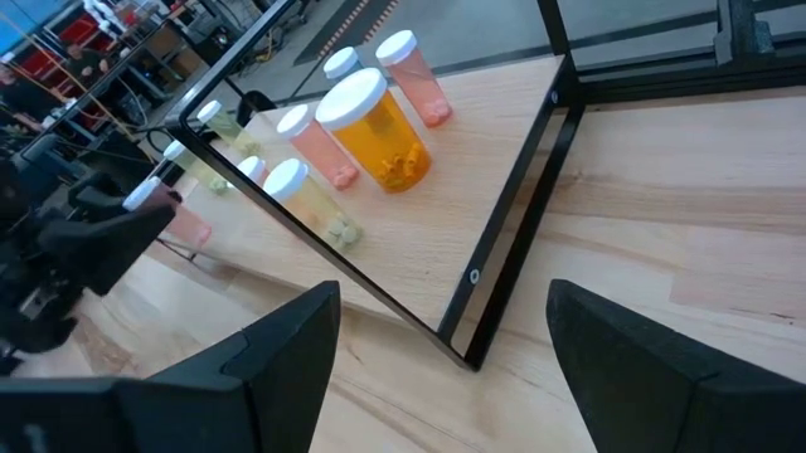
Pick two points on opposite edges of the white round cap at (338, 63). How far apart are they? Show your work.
Actual size ≈ 2.4 cm
Opposite edges: (326, 74), (355, 50)
Size in the image = √((355 - 326)² + (74 - 50)²) = 38 px
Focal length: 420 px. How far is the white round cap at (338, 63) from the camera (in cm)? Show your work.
Distance = focal length · actual size / size in the image = 420 · 2.4 / 38 = 26.5 cm
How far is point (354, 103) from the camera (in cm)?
20.1
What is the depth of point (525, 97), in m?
0.230
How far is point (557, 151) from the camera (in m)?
0.265
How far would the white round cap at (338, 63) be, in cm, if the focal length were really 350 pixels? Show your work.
Distance = focal length · actual size / size in the image = 350 · 2.4 / 38 = 22.1 cm
